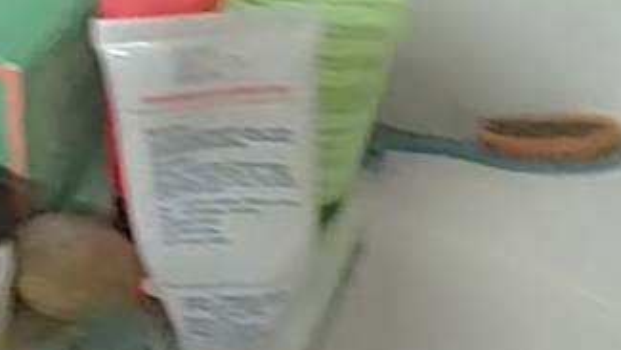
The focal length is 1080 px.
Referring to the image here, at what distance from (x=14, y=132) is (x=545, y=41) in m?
0.163

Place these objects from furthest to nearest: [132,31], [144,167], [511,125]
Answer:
[511,125]
[144,167]
[132,31]

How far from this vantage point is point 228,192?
0.938 ft

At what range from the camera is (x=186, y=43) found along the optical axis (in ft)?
0.823

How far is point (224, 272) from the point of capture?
0.301 metres

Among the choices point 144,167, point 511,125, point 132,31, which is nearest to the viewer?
point 132,31

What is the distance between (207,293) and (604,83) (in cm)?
13.3

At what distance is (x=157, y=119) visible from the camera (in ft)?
0.870

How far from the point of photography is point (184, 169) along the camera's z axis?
278mm

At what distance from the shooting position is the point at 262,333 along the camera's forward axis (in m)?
0.306

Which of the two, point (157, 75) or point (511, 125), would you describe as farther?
point (511, 125)

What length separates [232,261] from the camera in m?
0.299

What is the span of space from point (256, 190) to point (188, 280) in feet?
0.118

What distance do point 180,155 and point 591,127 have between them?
11.7cm

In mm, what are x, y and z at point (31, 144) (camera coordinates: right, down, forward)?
(-88, -10, 335)

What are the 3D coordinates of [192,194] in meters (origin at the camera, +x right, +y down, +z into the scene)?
(-0.031, 0.005, 0.286)

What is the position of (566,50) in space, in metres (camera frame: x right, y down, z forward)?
(0.075, -0.037, 0.325)

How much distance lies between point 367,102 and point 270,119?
6.1 centimetres

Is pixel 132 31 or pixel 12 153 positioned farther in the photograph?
pixel 12 153

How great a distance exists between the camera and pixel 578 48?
1.063 ft

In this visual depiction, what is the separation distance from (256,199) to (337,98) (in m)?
0.043

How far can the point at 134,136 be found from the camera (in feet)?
0.880

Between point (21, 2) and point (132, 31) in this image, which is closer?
point (132, 31)
